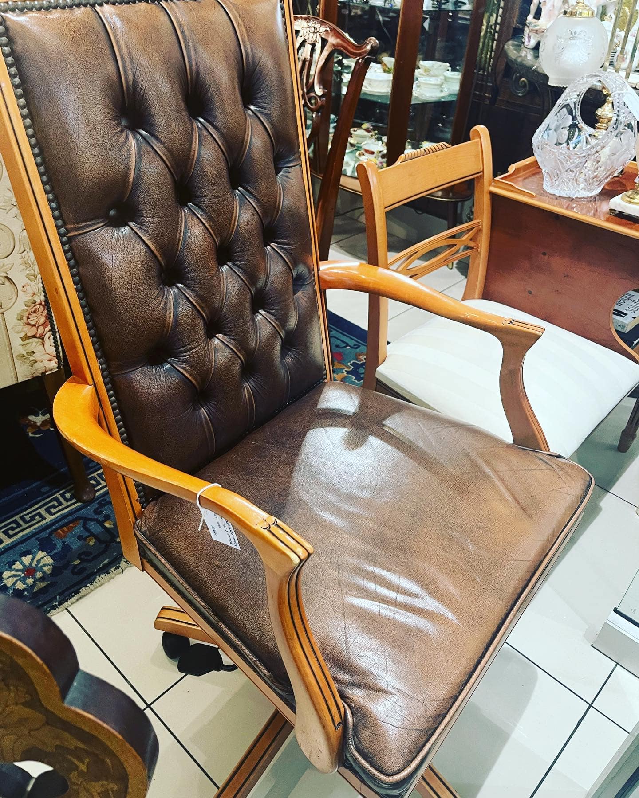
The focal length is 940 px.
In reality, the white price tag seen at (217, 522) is 2.7 cm wide.
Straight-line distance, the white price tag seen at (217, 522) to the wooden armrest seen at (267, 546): 7.5 cm.
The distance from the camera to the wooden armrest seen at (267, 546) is 87.3 cm.
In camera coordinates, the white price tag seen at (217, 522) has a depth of 92.4 cm.
